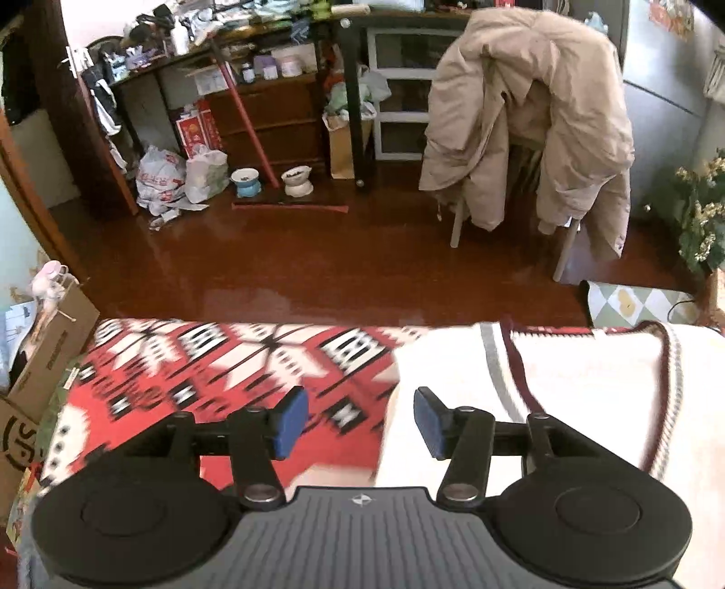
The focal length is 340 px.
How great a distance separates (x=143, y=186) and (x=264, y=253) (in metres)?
0.907

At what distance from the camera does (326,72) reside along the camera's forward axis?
1.110m

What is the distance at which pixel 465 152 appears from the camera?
2.372 feet

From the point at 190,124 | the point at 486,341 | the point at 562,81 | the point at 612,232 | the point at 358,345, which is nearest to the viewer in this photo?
the point at 486,341

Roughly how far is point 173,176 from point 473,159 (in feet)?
4.782

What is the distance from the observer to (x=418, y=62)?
1.116m

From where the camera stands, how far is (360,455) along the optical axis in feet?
0.675

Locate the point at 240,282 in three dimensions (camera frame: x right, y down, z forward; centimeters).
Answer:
(-41.5, -11.3, 109.4)

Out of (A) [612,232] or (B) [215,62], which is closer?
(A) [612,232]

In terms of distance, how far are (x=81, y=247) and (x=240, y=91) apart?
1.255m

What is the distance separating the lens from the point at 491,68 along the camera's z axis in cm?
54.1

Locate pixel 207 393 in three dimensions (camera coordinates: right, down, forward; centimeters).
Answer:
(-12.1, 6.0, 23.8)

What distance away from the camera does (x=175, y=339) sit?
0.271 m

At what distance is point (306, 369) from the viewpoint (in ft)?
0.818

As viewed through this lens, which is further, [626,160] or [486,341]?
[626,160]

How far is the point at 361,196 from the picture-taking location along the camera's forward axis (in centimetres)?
131.3

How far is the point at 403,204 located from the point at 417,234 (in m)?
0.188

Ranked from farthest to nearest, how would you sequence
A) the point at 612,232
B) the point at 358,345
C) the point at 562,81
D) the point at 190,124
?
the point at 190,124
the point at 612,232
the point at 562,81
the point at 358,345

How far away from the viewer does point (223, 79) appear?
41.20 inches

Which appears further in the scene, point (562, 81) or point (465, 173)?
point (465, 173)

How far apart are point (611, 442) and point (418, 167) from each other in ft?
4.888

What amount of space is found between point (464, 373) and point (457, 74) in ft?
2.182

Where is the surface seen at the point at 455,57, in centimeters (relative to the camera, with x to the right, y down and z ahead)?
(19.5, -54.3, 53.6)
